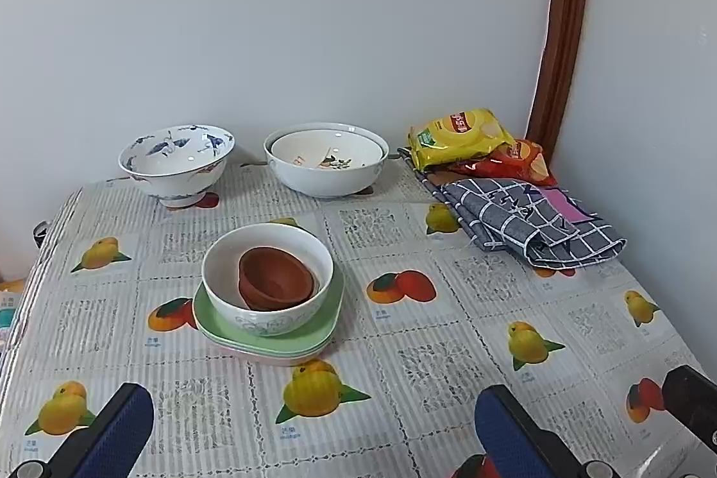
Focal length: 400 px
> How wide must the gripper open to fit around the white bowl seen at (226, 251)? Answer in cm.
12.1 cm
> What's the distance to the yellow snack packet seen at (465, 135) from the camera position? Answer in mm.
612 mm
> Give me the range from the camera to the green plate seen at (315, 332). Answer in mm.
356 mm
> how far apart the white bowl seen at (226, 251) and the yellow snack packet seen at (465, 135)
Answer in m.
0.470 m
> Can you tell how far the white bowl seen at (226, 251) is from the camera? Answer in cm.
37.7 cm
